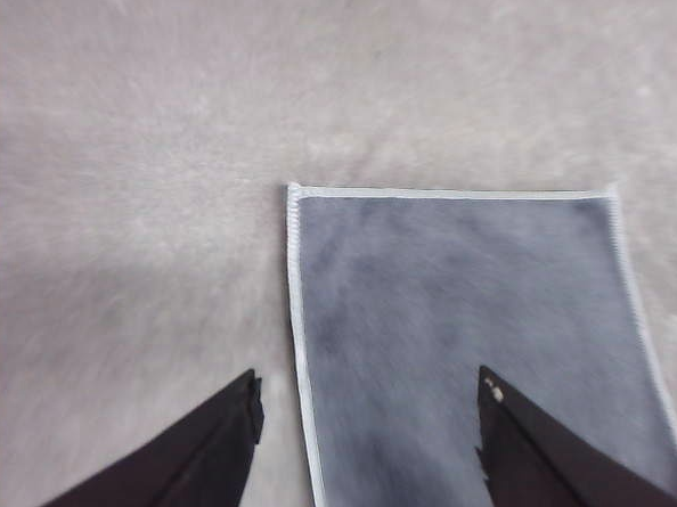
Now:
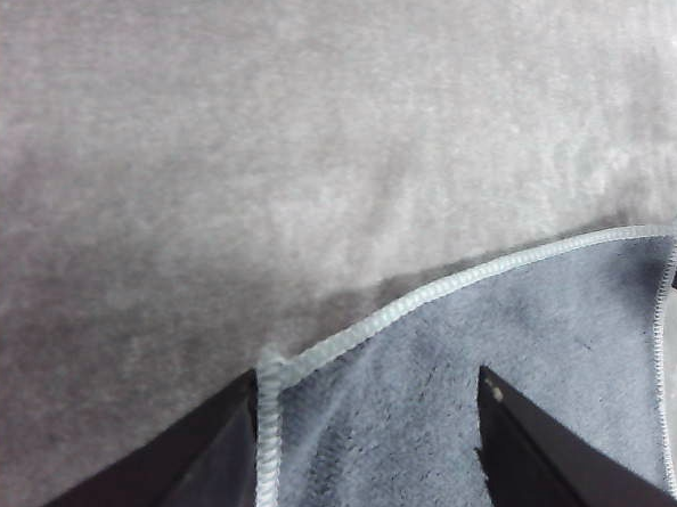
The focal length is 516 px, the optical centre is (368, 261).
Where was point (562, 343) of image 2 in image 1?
[516, 253]
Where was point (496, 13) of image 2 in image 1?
[453, 73]
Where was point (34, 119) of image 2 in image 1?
[219, 104]
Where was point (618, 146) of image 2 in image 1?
[576, 149]
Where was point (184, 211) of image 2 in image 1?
[269, 140]
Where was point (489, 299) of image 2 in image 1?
[445, 210]
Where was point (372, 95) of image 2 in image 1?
[366, 106]
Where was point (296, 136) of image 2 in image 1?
[323, 119]
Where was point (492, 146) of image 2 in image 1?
[450, 136]
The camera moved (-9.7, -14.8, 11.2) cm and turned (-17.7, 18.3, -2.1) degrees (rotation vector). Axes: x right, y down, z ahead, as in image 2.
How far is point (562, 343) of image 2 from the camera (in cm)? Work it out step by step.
Same point in image 1: (516, 253)
Lens distortion: small
With the camera's turn undone = (516, 253) rotated by (17.7, -18.3, 2.1) degrees = (352, 92)
Disparity in y = 92 - 343 = -251 px
Pixels from centre = 92 - 261 = -169 px
Depth = (focal length · move down - pixels from centre · move ahead) / disparity = (516 · (-14.8) - (-169) · 11.2) / (-251) = (-7636.8 - (-1892.8)) / (-251) = -5744 / (-251) = 22.9 cm
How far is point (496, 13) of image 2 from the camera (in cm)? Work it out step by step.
Same point in image 1: (453, 73)
Lens distortion: small
With the camera's turn undone = (453, 73) rotated by (17.7, -18.3, 2.1) degrees = (297, -137)
Disparity in x = 297 - 496 = -199 px
Pixels from centre = 297 - 368 = -71 px
Depth = (focal length · move right - pixels from centre · move ahead) / disparity = (516 · (-9.7) - (-71) · 11.2) / (-199) = (-5005.2 - (-795.2)) / (-199) = -4210 / (-199) = 21.2 cm
